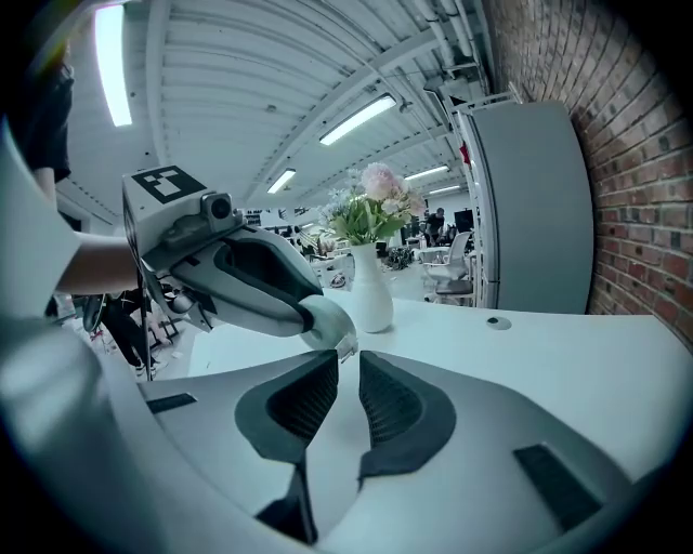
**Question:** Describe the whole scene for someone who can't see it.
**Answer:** Two robotic or hand-held grippers are over a white table, where a white vase of pink and pale flowers stands. Behind it is a busy indoor workspace with chairs, people and bright ceiling lights. A tall grey cabinet-like object and a brick wall are on the right.

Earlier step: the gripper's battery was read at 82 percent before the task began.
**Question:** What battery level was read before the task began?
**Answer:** 82 percent

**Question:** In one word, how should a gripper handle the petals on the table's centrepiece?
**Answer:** Gently

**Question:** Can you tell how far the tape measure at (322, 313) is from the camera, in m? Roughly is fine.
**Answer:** 0.1

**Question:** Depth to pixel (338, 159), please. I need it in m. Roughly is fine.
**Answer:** 3.2

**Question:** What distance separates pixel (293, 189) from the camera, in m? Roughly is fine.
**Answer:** 4.1

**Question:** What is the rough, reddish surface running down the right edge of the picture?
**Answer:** A brick wall

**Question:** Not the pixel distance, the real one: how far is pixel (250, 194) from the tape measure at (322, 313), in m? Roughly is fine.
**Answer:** 5.0

